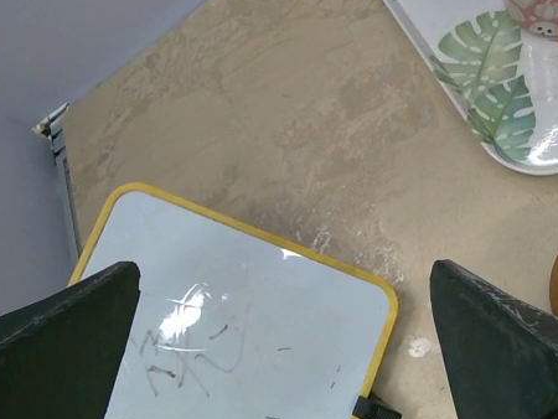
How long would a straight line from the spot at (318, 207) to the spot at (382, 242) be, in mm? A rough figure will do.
66 mm
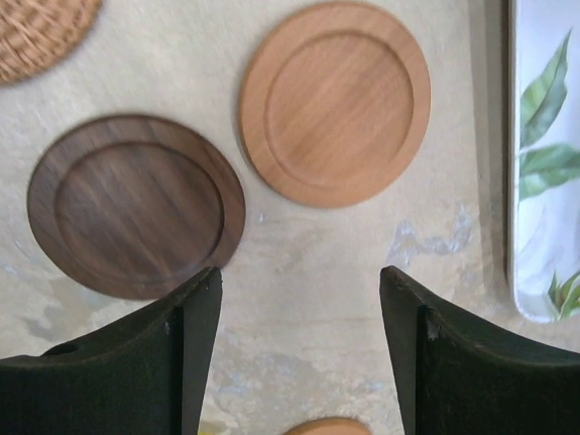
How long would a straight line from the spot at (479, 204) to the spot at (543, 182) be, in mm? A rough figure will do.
39 mm
